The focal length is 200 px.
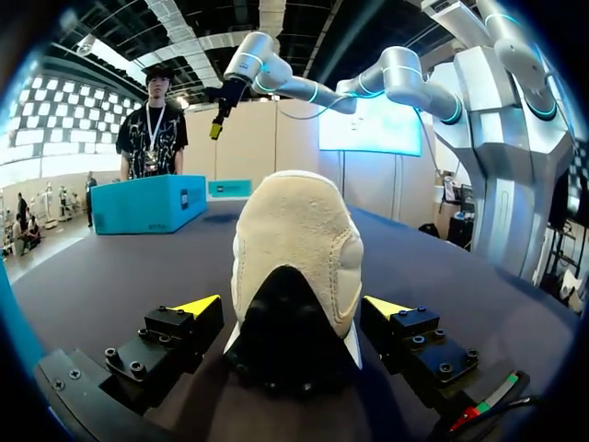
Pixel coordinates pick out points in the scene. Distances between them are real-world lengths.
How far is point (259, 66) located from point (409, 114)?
1654 millimetres

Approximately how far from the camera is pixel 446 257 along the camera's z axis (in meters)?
0.275

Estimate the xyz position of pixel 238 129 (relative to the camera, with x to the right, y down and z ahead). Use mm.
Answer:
(-669, -1195, 2145)

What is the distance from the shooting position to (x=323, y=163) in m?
2.213

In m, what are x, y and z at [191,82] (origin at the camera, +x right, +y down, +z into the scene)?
(-3.303, -4.694, 4.445)

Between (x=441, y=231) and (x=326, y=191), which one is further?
(x=441, y=231)

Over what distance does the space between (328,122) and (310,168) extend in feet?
2.069

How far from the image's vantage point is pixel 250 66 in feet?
1.345

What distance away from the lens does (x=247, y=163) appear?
225.6 cm

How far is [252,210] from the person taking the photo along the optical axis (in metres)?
0.075

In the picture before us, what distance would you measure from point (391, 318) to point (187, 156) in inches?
110.79

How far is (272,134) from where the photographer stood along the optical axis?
2149 millimetres

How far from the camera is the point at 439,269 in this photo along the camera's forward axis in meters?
0.234

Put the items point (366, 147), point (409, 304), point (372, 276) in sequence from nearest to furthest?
point (409, 304) → point (372, 276) → point (366, 147)

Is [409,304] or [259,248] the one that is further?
[409,304]

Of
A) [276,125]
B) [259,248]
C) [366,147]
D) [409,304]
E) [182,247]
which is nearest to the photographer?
[259,248]

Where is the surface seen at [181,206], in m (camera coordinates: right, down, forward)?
(-0.301, -0.051, 0.466)

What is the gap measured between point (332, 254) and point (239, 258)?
1.42 inches

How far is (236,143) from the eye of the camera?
2.193 metres

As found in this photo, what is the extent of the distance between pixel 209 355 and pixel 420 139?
2.035 meters

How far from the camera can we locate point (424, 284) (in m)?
0.201

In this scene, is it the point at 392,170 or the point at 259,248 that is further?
the point at 392,170

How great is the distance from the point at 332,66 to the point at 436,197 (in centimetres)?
434.0
